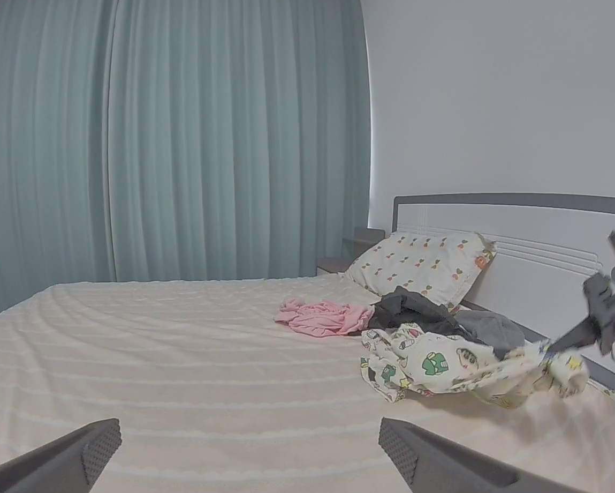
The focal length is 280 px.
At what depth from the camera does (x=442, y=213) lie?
1280 mm

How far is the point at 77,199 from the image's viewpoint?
1291mm

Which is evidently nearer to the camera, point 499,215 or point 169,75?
point 499,215

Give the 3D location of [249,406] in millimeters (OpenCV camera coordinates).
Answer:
(-99, 293, 447)

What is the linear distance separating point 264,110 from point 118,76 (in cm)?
92.2

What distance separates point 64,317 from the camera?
28.83 inches

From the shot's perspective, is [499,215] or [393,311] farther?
[499,215]

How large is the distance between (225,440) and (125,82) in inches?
74.63

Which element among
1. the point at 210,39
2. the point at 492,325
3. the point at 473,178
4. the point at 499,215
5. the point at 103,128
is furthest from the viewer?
the point at 210,39

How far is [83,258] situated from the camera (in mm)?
1325

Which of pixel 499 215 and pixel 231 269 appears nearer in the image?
pixel 499 215

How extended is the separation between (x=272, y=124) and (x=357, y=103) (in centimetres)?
63.5

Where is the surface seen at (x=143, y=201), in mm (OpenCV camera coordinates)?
(-947, -290, 1455)

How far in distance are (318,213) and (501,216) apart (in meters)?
1.164

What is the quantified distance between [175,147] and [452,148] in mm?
1457

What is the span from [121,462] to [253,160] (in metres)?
1.631

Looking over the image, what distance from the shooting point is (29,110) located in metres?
1.115

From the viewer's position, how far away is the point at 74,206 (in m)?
1.287

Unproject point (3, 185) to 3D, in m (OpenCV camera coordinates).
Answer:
(-1.867, -0.480, 1.101)

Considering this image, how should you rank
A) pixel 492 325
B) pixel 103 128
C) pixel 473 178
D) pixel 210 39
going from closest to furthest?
pixel 492 325 → pixel 473 178 → pixel 103 128 → pixel 210 39

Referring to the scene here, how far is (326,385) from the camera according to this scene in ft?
1.774

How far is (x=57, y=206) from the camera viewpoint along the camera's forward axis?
125.0 centimetres

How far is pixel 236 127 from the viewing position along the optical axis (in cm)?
160.5
